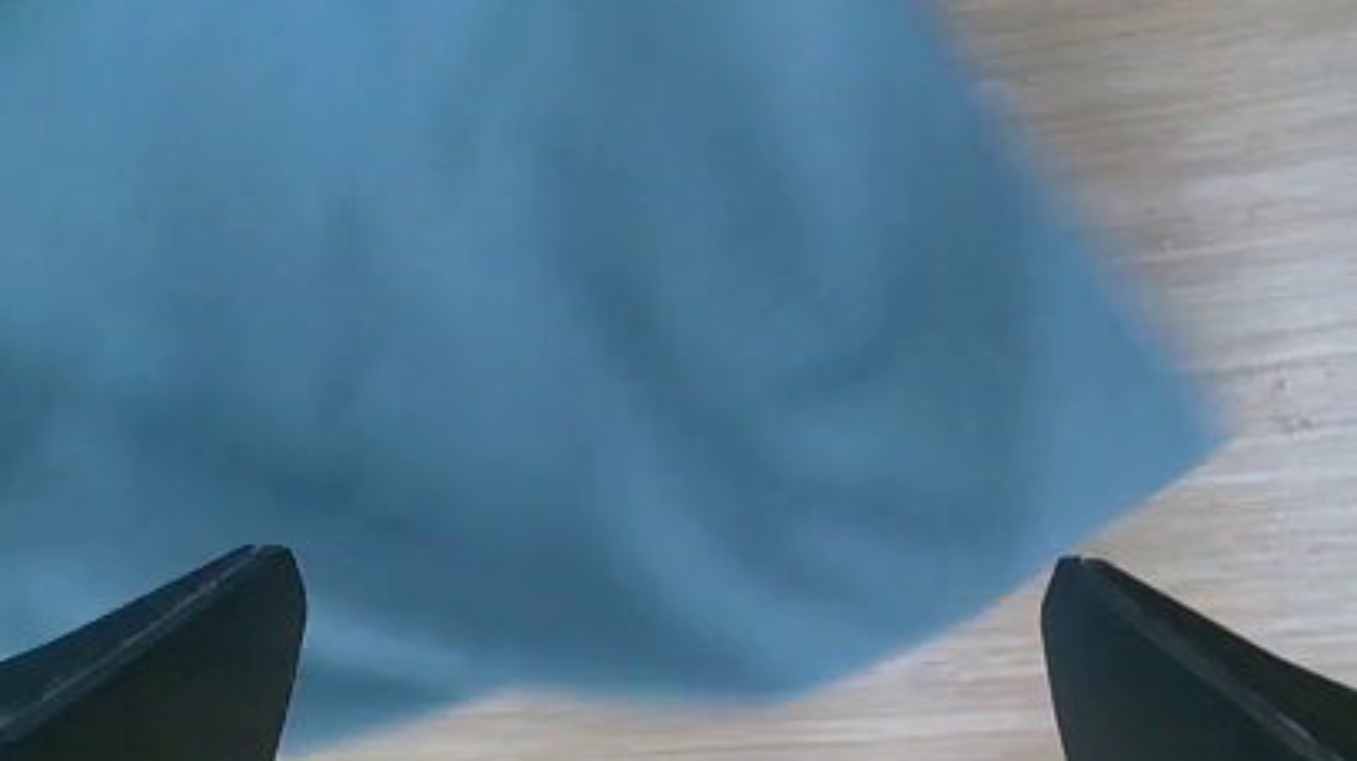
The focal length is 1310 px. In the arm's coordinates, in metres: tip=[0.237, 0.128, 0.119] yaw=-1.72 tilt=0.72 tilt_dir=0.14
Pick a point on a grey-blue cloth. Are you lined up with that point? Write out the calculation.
Grey-blue cloth: pixel (344, 104)
Going straight down, the gripper lands at: (806, 426)
Error right in the image ≈ -0.093 m
Error up in the image ≈ 0.061 m
Image right, in the arm's axes = (cos(yaw), sin(yaw)) = (cos(-1.72), sin(-1.72)) = (-0.149, -0.989)
Image up, in the arm's axes = (-sin(yaw), cos(yaw)) = (0.989, -0.149)
Move = error right × image right + error up × image up = -0.093 × (-0.149, -0.989) + 0.061 × (0.989, -0.149) = (0.074, 0.083) m
New position = tip + move = (0.237, 0.128) + (0.074, 0.083) = (0.311, 0.211) m
Length of the move = √(0.074² + 0.083²) = 0.111 m
Lined up (within 0.02 m)? 0.111 ≥ 0.02, so no
